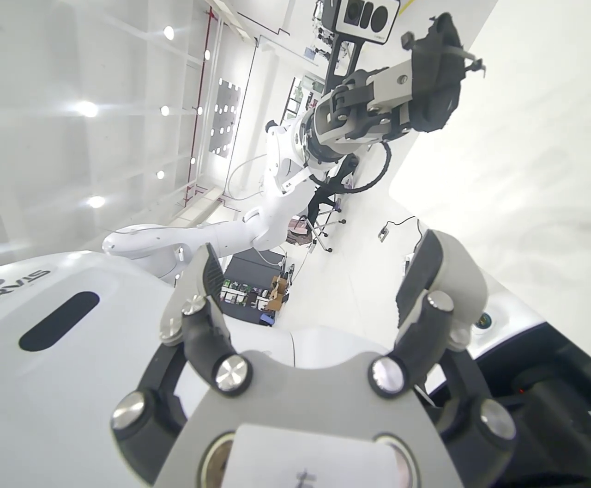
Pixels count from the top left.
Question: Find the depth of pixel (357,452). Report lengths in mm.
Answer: Approx. 46 millimetres

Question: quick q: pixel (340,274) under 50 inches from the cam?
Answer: No

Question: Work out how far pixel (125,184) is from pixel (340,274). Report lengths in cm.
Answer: Approx. 547.1 centimetres

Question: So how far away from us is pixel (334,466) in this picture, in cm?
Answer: Approx. 4.4 centimetres

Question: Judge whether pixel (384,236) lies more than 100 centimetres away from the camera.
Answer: Yes

